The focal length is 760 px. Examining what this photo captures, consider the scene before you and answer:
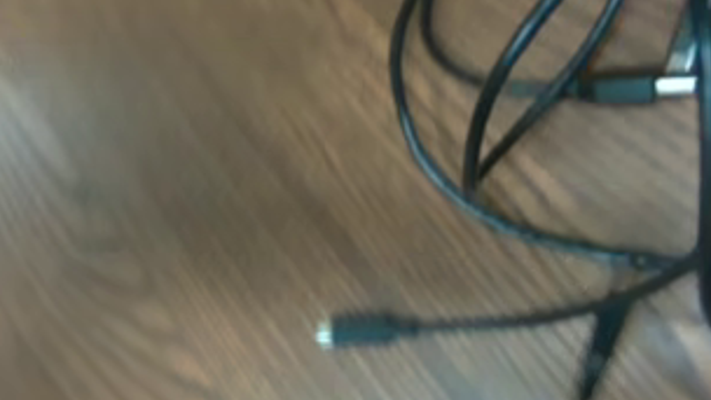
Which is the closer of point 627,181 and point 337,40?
point 627,181

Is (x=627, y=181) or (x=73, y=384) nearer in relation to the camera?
(x=627, y=181)

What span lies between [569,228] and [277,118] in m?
0.137

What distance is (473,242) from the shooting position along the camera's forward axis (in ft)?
0.963

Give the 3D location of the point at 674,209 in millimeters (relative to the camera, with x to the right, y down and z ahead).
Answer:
(109, 3, 265)

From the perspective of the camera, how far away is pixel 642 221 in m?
0.269

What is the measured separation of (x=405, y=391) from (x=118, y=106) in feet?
0.675

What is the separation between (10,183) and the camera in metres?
0.409

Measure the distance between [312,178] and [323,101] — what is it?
3.4 cm

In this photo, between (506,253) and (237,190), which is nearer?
(506,253)

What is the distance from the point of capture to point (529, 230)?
284 mm

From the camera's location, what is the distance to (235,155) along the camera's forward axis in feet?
1.140

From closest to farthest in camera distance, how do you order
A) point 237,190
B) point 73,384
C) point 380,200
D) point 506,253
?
point 506,253 < point 380,200 < point 237,190 < point 73,384

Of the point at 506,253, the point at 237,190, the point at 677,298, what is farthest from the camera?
the point at 237,190

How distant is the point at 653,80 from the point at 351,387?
16.2cm

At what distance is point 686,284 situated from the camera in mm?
260

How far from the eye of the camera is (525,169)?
289mm

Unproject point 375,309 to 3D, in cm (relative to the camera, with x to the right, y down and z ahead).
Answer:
(0.8, 4.4, 30.7)

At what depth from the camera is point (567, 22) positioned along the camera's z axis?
0.956 feet

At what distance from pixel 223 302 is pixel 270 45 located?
119mm

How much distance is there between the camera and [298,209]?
32.9cm

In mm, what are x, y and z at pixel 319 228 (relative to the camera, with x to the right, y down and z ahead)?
(-16, 12, 323)
